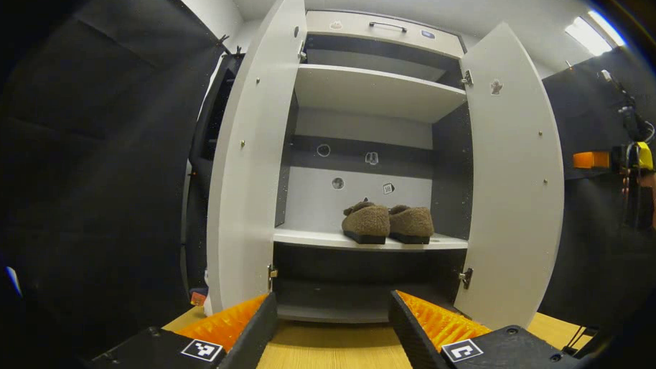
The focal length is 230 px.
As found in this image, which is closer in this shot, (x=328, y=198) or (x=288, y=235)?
(x=288, y=235)

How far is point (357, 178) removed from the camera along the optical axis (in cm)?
74.3

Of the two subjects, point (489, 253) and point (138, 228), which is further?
point (138, 228)

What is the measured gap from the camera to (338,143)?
74.4 cm

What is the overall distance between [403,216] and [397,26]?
0.642 metres

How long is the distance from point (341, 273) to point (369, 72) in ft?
2.163

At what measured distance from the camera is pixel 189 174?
0.957 meters

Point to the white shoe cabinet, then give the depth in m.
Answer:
(372, 91), 0.590 m

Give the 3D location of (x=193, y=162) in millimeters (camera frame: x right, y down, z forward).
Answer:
(-640, -125, 955)

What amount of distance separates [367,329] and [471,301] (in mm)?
303

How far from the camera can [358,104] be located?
0.685 metres

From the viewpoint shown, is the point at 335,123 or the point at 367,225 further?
the point at 335,123

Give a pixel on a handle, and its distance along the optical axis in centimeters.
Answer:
(387,26), 53.2 centimeters

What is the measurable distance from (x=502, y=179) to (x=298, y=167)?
1.924 ft

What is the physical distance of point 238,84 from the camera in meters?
0.219

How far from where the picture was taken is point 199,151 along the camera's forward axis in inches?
38.30

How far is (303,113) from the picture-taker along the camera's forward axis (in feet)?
2.439

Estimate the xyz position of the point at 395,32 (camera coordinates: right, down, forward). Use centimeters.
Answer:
(19.6, -52.6, 52.8)

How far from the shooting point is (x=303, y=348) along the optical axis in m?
0.405
